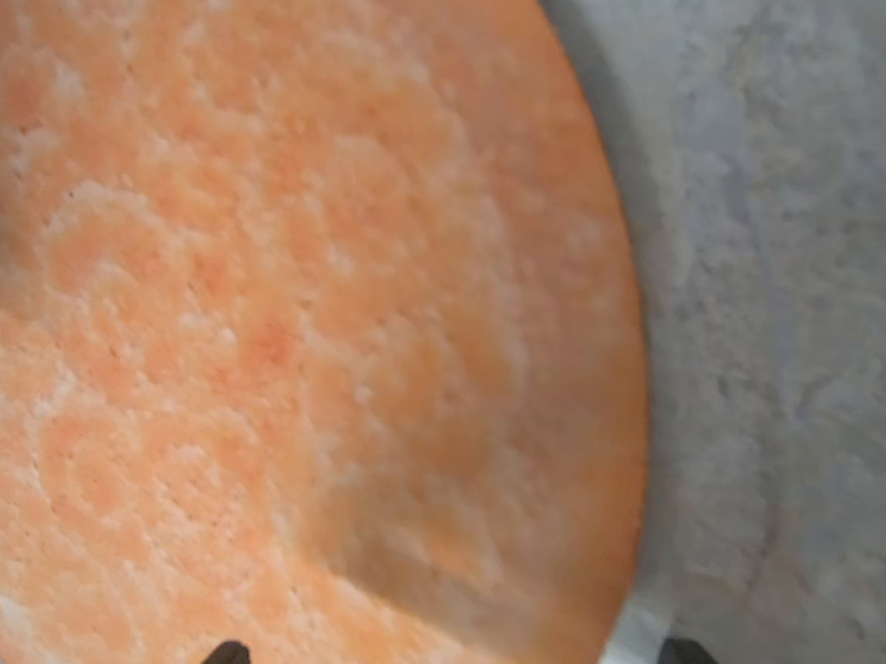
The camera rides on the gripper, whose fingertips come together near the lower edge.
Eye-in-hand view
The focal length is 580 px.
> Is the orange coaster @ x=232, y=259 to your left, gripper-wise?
Yes.
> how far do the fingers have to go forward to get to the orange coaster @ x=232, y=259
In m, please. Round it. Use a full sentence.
The along-axis distance from the fingertips to the orange coaster @ x=232, y=259 works out to 0.04 meters.
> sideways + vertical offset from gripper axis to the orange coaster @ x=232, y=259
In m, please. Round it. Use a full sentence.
In the tool frame, pointing the fingers straight at the orange coaster @ x=232, y=259 calls for a shift of 0.04 meters left and 0.05 meters up.
